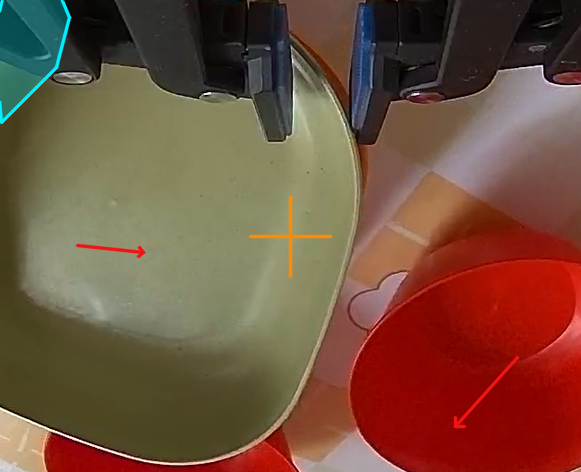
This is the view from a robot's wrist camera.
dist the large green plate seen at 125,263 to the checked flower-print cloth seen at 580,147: 6.5 inches
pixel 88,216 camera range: 8.3 inches
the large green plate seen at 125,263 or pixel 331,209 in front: pixel 331,209
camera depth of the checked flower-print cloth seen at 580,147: 8.9 inches
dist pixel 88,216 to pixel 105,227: 0.3 inches
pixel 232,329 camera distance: 8.4 inches
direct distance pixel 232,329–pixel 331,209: 2.3 inches
